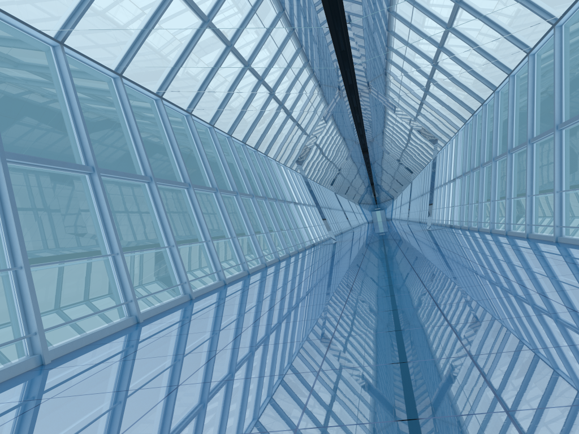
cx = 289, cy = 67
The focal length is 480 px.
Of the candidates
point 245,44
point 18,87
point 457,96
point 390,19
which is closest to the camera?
point 390,19

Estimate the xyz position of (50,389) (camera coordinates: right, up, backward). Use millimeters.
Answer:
(-1892, -2543, -3782)

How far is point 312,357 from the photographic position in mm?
3647

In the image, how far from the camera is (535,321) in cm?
377

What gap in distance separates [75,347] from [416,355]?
3.96m

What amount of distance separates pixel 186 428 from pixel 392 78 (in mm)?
8433

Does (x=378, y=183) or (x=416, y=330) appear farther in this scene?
(x=378, y=183)

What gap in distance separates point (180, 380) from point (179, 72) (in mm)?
6605

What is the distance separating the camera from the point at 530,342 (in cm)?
325

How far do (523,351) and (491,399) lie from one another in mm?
849

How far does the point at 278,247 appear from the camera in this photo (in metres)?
28.8

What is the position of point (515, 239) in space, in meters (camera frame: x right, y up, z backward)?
(5.43, -4.11, -11.48)

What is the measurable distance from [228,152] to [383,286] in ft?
86.6

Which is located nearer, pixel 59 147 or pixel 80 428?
pixel 80 428

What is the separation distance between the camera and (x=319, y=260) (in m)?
13.7

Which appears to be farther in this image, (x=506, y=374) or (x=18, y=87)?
(x=18, y=87)

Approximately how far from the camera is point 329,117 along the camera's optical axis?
43.3ft

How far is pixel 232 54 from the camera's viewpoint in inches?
325

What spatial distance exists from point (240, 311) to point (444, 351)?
12.3ft

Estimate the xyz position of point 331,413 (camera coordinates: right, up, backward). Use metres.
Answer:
(0.22, -1.82, -2.52)

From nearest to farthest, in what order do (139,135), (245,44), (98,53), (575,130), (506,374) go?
(506,374), (245,44), (98,53), (139,135), (575,130)

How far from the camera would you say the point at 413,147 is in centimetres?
2395

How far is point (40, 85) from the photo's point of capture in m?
44.9
